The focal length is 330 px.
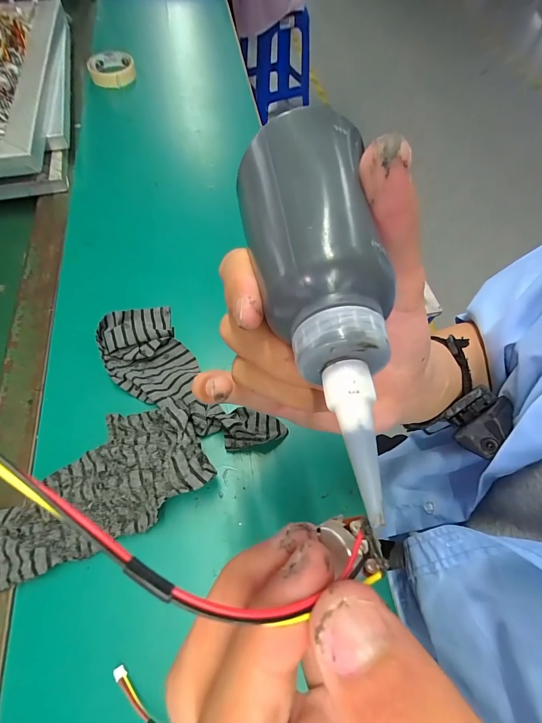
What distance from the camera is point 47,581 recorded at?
25.6 centimetres

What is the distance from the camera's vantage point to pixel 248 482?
304 mm

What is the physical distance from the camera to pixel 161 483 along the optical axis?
271 millimetres

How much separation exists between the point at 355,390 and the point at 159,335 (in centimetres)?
30.6

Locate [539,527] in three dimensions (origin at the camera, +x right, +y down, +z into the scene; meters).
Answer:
(0.180, 0.112, 0.223)

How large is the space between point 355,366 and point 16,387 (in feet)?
1.262

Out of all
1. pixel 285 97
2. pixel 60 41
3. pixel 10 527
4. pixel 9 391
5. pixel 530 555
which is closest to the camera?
pixel 530 555

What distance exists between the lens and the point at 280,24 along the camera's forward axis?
1827mm

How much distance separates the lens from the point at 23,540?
26.9 centimetres

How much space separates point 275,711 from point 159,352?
1.089ft

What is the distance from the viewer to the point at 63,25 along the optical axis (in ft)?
2.232

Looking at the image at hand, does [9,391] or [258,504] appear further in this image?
[9,391]

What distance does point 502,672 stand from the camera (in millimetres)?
223

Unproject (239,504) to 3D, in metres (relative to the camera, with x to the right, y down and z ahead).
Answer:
(-0.029, 0.130, 0.294)

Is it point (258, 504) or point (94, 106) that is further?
point (94, 106)

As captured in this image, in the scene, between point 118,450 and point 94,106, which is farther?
point 94,106

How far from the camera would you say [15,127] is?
0.477m

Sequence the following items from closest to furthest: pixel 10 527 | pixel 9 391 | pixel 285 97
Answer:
pixel 10 527
pixel 9 391
pixel 285 97

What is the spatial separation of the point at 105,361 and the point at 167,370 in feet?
0.221

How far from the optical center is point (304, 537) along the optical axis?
0.085 meters

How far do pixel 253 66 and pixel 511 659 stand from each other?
9.278 feet

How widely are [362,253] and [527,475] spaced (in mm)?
220

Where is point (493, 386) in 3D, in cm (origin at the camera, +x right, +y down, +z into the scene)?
(19.3, 2.3, 29.6)
